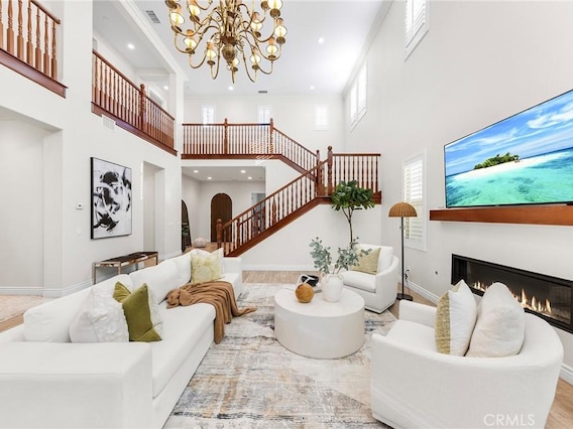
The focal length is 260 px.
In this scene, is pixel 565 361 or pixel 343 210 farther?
pixel 343 210

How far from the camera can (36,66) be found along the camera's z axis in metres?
3.39

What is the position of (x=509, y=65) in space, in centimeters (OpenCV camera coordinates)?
(215, -143, 248)

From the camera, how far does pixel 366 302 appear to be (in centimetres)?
360

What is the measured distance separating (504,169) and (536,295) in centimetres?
116

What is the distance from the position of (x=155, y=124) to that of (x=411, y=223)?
6.28m

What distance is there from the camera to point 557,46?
2052 mm

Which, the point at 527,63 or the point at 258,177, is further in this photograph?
the point at 258,177

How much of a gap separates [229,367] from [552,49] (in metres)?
3.75

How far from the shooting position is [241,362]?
230 centimetres

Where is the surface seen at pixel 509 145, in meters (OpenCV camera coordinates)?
(2.04, -0.63, 2.36)

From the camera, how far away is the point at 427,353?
139 cm

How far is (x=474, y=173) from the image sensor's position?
2819 millimetres

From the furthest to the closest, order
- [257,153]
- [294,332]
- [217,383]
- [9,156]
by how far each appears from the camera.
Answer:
[257,153]
[9,156]
[294,332]
[217,383]

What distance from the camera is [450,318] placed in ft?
5.16

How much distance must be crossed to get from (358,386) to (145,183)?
674 centimetres

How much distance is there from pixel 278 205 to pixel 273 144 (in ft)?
8.29

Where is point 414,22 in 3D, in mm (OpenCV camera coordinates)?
(2129, -3214, 4296)

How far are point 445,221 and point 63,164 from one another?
5.46 meters

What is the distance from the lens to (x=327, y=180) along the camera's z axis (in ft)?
20.4

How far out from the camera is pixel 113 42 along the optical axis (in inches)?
248

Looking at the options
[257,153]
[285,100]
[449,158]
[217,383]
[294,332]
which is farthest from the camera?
[285,100]

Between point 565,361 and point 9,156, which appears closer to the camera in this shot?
point 565,361
